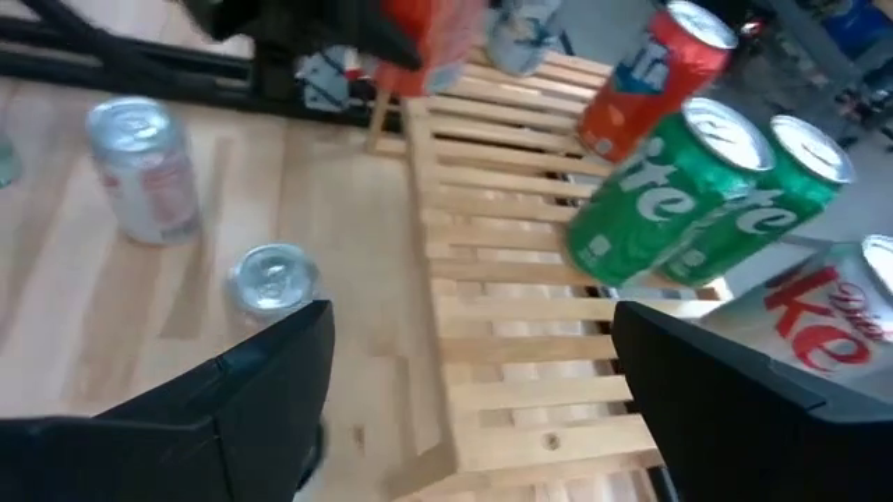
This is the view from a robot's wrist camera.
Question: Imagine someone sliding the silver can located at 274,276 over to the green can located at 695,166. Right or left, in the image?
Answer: Right.

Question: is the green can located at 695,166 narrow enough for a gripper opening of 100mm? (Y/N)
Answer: Y.

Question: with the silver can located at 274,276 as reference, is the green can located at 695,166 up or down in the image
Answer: Up.

